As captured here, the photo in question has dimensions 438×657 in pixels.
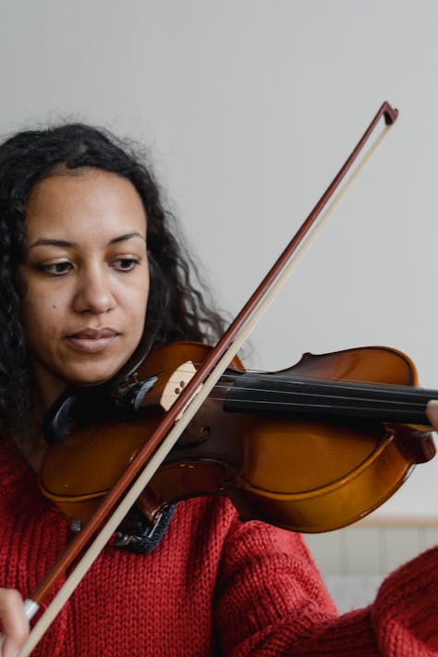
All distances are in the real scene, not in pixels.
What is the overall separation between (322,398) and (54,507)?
0.31m

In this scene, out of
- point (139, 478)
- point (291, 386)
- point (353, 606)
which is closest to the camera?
point (139, 478)

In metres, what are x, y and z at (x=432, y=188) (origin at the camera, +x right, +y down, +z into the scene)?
(0.48, -0.31, 2.25)

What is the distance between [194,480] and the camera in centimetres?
95

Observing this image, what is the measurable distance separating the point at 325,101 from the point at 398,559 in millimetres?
1063

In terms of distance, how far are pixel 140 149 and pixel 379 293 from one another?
1018mm

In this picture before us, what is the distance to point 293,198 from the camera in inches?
91.7

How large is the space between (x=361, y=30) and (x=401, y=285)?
0.58 m

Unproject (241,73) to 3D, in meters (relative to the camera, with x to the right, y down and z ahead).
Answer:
(0.05, -0.59, 2.36)

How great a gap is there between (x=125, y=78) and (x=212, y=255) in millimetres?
482

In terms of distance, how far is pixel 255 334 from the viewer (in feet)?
7.75

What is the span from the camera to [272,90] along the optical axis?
7.67 feet

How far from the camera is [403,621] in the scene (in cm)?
73

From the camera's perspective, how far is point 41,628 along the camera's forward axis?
0.64 metres

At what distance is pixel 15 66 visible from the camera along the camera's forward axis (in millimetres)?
2508

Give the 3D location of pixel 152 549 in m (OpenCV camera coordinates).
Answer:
(-0.07, 0.22, 0.97)

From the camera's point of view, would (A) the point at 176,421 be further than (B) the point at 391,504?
No

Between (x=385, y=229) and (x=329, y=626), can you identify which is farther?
(x=385, y=229)

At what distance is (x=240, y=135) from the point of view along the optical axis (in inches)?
92.7

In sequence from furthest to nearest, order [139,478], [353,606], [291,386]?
[353,606], [291,386], [139,478]

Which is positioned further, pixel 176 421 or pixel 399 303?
pixel 399 303

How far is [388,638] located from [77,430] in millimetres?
423

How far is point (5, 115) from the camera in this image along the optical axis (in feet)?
8.23
